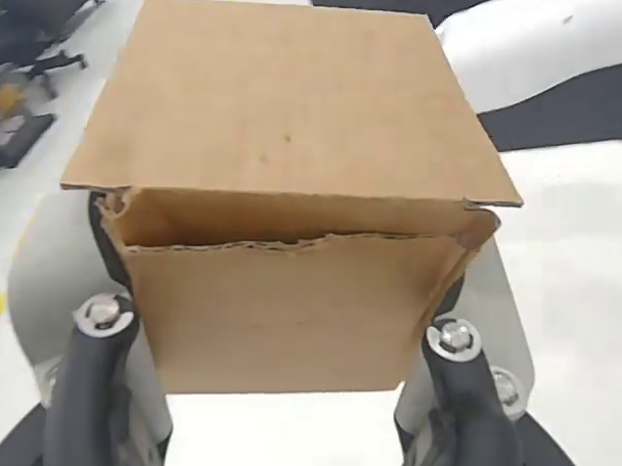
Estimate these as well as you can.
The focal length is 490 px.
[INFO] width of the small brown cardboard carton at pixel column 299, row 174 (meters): 0.07
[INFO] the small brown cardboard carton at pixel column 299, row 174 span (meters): 0.11
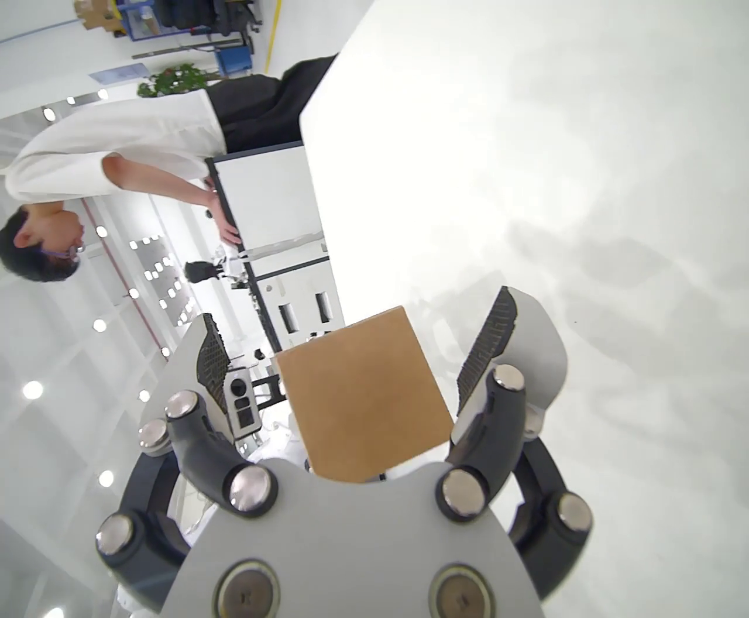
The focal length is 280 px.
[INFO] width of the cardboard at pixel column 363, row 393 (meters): 0.08
